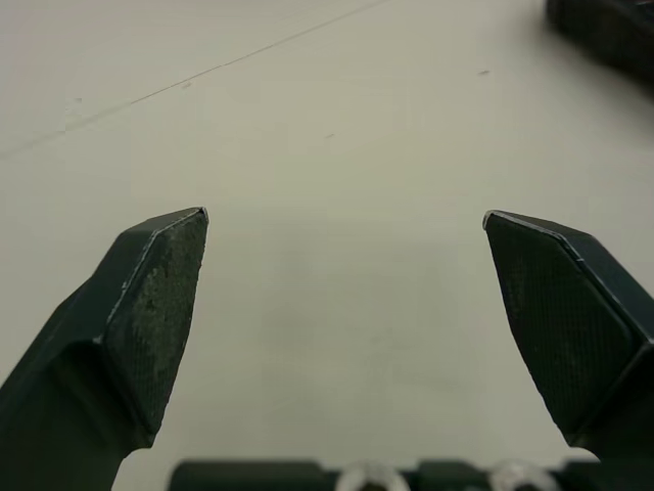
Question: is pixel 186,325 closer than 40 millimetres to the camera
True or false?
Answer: false

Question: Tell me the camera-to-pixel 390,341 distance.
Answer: 105 millimetres.

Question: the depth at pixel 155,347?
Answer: I'd estimate 68 millimetres.

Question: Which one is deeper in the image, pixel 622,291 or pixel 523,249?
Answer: Pixel 523,249, it's more distant.

